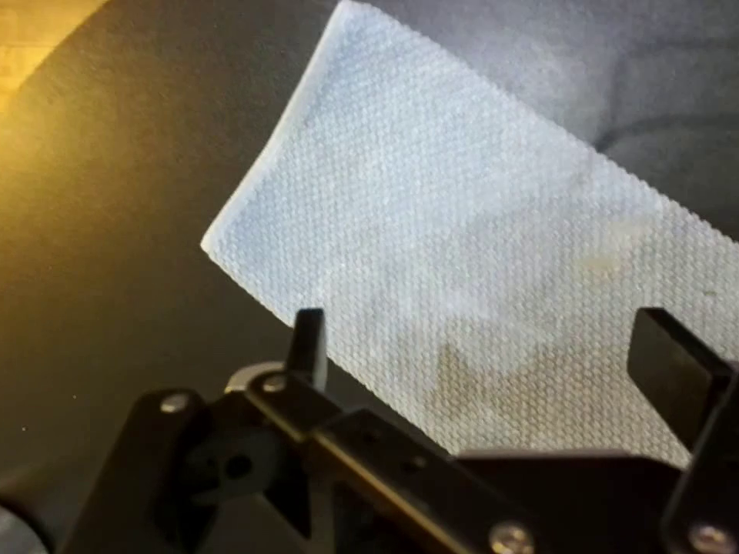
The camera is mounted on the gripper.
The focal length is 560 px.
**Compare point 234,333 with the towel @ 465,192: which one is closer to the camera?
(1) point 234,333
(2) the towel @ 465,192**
(2)

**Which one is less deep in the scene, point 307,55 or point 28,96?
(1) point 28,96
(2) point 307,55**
(2)

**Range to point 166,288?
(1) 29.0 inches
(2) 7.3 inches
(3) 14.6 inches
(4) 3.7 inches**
(3)

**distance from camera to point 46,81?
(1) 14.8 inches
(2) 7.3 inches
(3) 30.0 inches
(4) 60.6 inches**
(1)

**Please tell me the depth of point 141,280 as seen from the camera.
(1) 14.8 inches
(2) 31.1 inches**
(1)

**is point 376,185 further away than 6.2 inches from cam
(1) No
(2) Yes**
(2)

